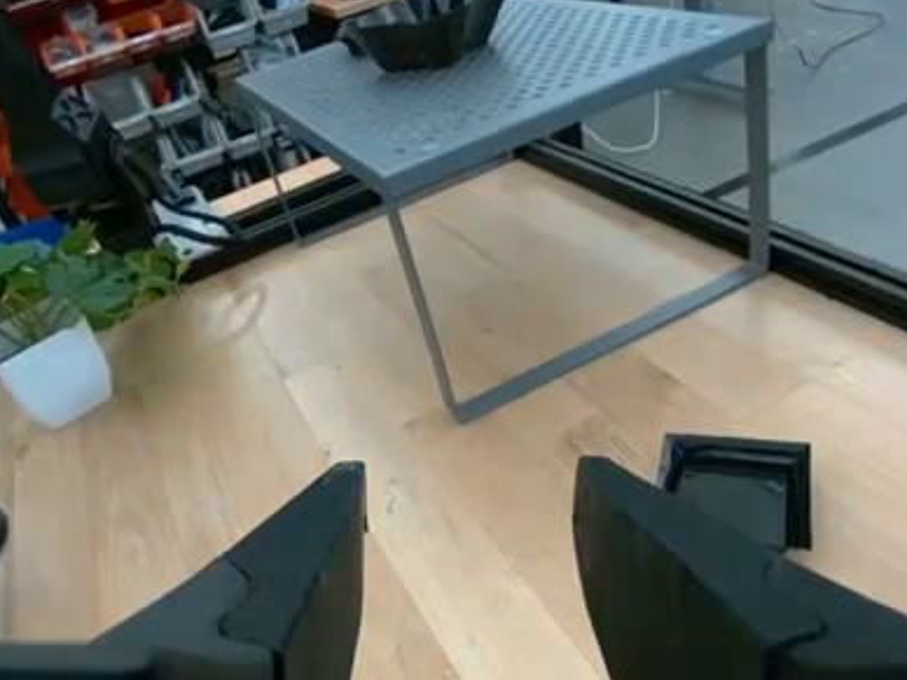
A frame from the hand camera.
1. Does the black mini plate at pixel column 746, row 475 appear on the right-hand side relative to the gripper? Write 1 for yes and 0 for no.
1
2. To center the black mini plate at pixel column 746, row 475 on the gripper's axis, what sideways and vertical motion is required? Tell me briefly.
Move 15.2 cm to the right and 11.4 cm down.
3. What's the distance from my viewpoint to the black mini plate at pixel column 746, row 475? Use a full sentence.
Along the camera's viewing axis, the black mini plate at pixel column 746, row 475 is 34.4 cm out.
